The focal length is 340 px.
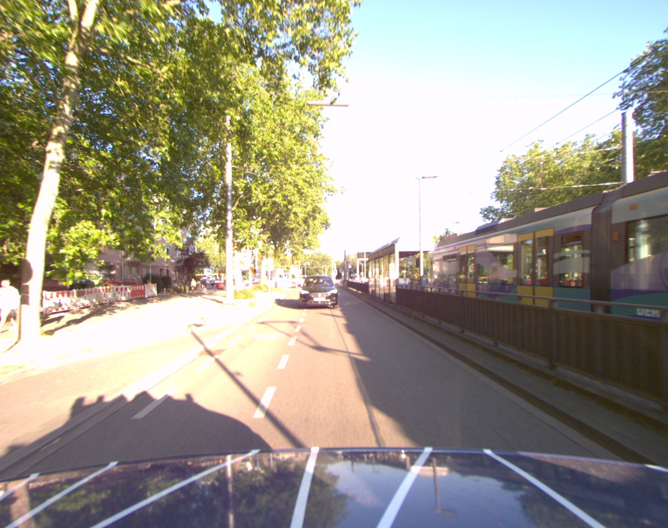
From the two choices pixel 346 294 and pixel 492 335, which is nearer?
pixel 492 335

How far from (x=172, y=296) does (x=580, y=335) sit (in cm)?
3050

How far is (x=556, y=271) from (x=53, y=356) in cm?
1119

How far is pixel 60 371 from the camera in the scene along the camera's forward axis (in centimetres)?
544

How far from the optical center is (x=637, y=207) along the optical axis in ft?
20.6

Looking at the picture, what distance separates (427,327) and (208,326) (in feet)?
22.9

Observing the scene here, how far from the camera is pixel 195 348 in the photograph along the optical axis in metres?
7.67

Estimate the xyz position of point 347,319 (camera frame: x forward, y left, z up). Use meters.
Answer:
(12.69, -0.47, -2.13)

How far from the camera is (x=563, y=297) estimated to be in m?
8.08

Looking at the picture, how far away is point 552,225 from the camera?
8.49m

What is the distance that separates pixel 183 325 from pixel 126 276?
82.3 ft

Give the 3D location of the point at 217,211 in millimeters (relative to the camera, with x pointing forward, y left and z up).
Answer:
(23372, 8270, 3669)

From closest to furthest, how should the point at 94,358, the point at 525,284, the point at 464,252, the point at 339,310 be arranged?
the point at 94,358 → the point at 525,284 → the point at 464,252 → the point at 339,310

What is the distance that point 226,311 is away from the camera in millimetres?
15649

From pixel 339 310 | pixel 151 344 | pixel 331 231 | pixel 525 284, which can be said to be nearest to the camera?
pixel 151 344

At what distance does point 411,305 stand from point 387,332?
2.20m

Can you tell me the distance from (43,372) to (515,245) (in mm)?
11504

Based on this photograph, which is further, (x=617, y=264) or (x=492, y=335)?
(x=617, y=264)

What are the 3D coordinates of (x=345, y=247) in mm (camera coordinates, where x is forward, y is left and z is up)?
(49398, -1458, 2360)

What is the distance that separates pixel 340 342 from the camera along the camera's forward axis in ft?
27.4

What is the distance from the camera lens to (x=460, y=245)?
46.4ft

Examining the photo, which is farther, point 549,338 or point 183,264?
point 183,264

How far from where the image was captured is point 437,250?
16953 mm
